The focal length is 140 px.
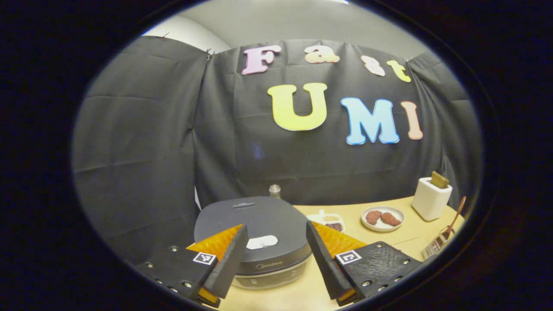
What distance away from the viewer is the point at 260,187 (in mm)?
792

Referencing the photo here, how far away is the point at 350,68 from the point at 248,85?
70.7cm

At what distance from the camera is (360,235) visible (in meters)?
0.338

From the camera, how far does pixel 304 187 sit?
0.741 m

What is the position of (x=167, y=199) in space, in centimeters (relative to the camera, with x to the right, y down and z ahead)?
(-63.3, 28.4, 58.2)

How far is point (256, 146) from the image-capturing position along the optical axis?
77.5 cm

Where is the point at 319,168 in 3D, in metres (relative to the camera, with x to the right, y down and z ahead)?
(0.236, 0.072, 0.718)

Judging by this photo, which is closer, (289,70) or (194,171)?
(289,70)

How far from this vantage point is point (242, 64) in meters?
0.794

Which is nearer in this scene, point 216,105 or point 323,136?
point 323,136

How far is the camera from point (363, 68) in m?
0.612

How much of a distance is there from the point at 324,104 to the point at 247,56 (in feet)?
2.447

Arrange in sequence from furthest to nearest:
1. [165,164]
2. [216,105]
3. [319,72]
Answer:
1. [216,105]
2. [319,72]
3. [165,164]

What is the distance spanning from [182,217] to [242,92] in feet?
3.274

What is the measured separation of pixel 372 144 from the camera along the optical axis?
2.106ft

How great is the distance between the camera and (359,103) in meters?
0.645

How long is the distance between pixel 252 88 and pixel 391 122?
90.6 centimetres

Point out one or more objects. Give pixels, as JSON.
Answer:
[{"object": "white button", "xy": [262, 242]}]
